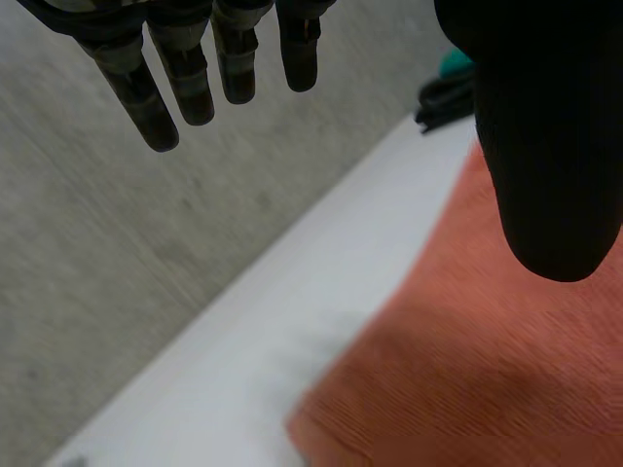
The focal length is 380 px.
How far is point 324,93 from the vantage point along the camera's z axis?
0.785 meters

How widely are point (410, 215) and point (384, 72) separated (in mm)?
608

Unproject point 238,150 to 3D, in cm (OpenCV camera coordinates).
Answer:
(-13.2, -15.3, 67.6)

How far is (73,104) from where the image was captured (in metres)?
0.551

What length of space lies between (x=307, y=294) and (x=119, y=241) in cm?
33.5

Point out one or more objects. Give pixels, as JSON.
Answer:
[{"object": "orange towel", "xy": [487, 370]}]

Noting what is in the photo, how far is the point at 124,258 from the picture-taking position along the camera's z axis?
566 mm

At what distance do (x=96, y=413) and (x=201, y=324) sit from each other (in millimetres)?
182

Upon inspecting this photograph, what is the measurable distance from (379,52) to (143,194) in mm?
620

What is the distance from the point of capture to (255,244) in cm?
67.5

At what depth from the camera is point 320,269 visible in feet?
1.393

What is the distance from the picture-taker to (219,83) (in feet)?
2.183

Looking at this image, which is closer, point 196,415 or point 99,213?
point 196,415

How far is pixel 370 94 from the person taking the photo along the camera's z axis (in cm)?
85.0

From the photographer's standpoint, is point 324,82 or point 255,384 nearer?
point 255,384

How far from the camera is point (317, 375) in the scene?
26.3 cm

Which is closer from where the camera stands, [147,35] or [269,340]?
[269,340]

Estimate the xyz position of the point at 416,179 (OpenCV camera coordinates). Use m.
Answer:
(0.128, -0.071, 0.474)
